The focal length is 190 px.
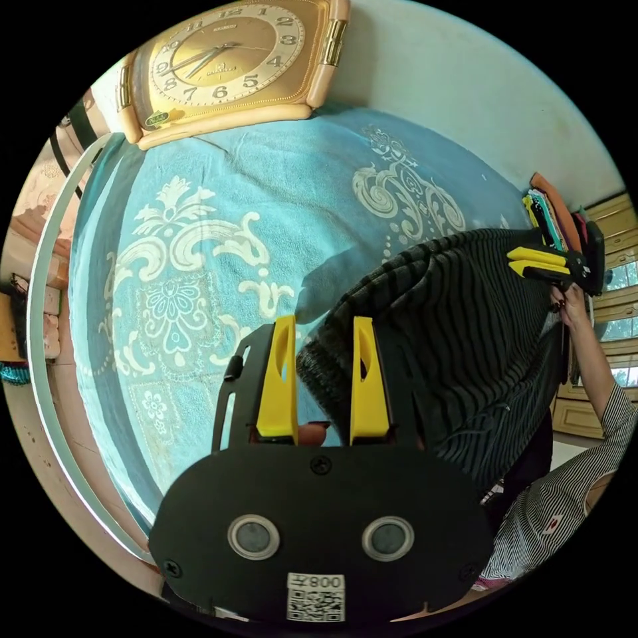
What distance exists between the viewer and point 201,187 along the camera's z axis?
230 mm

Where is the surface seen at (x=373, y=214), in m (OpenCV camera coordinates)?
(0.090, -0.194, 0.295)

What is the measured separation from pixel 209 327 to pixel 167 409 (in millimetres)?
149

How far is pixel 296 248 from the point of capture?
0.263 m

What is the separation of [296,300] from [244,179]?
0.776 ft

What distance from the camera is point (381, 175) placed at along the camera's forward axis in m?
0.306

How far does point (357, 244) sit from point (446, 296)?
0.173 metres

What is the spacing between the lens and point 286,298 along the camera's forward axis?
0.256 metres

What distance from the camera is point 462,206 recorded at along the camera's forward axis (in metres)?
0.358

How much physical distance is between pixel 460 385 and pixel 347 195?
0.394 meters

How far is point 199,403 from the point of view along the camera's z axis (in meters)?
0.218

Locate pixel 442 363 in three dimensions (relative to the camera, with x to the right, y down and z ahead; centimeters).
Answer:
(20.1, 6.8, 27.4)

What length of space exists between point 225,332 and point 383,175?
423mm

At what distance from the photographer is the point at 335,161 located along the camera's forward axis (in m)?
0.286

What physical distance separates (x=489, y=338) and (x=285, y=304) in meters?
0.401

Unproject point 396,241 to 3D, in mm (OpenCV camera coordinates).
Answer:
(131, -147, 301)

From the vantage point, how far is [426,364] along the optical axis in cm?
27.0

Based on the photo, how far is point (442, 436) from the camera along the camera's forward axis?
9.10 inches
